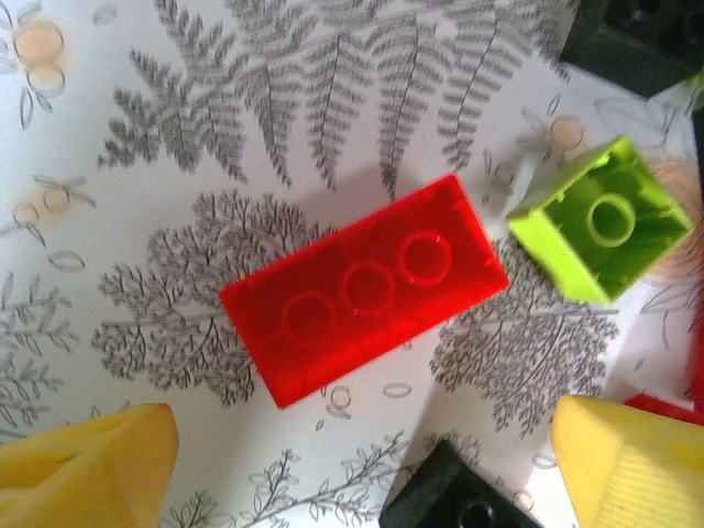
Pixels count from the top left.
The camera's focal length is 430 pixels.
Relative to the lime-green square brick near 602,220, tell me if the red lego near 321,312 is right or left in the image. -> left
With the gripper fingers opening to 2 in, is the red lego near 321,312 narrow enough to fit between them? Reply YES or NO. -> YES
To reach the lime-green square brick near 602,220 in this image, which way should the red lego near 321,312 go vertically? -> up
